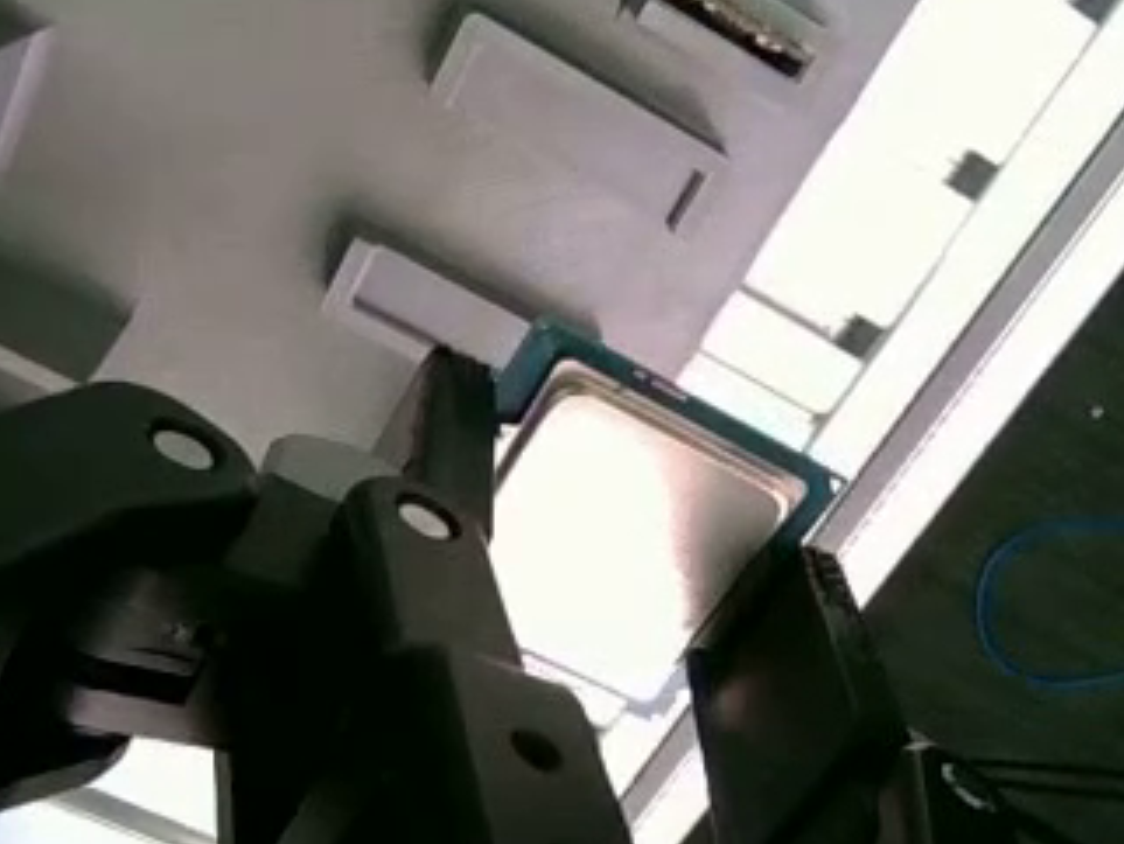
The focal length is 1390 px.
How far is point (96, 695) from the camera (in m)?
0.112
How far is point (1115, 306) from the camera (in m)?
1.176
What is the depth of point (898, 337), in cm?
30.3
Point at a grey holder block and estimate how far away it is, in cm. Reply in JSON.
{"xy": [502, 78], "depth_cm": 25.8}
